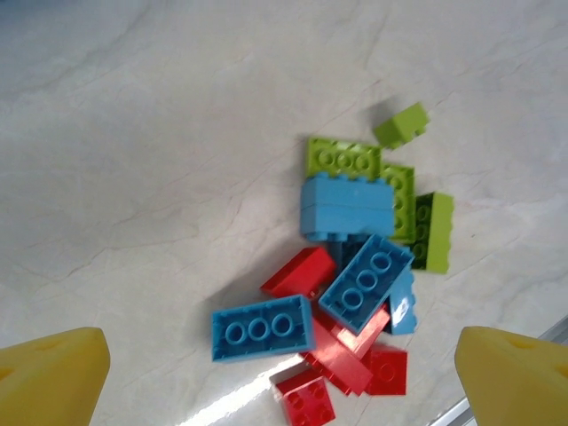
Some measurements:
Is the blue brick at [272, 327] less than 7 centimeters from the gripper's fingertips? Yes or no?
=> No.
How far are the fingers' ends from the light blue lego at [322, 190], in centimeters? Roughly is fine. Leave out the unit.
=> 17
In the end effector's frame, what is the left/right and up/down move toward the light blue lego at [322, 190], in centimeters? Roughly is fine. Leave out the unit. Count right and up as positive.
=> 3, -2
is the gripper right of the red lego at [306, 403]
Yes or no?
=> No.
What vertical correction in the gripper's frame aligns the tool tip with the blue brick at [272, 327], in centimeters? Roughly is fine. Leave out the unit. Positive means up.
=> -8
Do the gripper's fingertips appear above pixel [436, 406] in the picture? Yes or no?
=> Yes.
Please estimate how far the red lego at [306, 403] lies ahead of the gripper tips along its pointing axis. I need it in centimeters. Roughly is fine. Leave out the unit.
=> 9
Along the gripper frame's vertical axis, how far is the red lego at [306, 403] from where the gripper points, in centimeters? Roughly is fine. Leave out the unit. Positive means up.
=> -15
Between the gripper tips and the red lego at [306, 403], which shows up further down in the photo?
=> The red lego at [306, 403].
